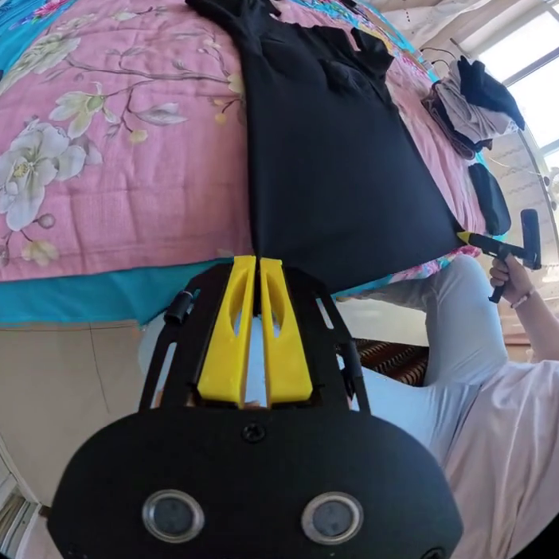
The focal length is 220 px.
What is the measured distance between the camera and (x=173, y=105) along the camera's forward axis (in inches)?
7.65

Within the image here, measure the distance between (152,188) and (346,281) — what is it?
27.3 centimetres

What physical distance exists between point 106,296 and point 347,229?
1.019 feet

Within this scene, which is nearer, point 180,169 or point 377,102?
point 180,169

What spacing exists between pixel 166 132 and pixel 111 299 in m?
0.194

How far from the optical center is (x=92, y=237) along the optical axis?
165 mm

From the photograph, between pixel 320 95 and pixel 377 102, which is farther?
pixel 377 102

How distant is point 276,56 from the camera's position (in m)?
0.258

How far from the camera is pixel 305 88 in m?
0.274

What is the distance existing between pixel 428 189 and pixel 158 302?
1.766 ft

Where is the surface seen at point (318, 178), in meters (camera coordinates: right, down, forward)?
(0.053, -0.130, 0.272)

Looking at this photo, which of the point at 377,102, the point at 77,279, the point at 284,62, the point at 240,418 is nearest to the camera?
the point at 240,418

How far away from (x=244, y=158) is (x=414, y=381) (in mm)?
514

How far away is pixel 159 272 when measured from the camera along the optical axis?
0.691 ft

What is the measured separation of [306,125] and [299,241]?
0.172 metres

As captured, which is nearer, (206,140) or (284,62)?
(206,140)

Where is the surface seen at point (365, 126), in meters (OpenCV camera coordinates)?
(0.162, -0.270, 0.329)

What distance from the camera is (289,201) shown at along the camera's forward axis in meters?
0.253

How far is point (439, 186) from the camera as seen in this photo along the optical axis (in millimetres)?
440

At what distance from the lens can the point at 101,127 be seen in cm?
15.4

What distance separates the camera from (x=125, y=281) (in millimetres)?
198

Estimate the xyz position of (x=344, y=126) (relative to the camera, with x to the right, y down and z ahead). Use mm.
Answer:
(110, -245, 303)

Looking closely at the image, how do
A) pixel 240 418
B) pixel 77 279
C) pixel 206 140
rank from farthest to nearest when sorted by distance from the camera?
pixel 206 140 > pixel 77 279 > pixel 240 418
